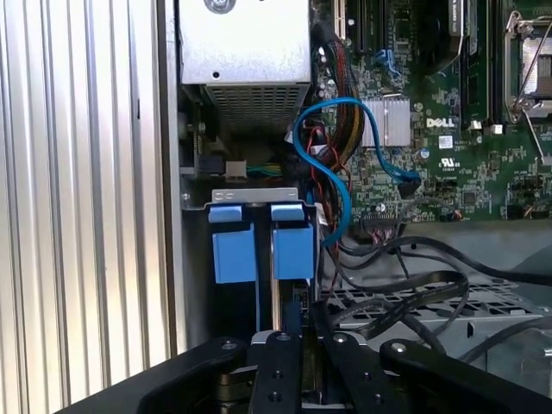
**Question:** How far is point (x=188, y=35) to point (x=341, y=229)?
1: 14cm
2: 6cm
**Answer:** 1

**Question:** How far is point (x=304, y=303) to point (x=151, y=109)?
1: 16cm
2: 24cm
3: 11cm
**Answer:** 2

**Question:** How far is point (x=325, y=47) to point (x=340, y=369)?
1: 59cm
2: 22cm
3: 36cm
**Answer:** 2

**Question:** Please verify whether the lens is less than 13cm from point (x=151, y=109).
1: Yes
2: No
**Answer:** 2

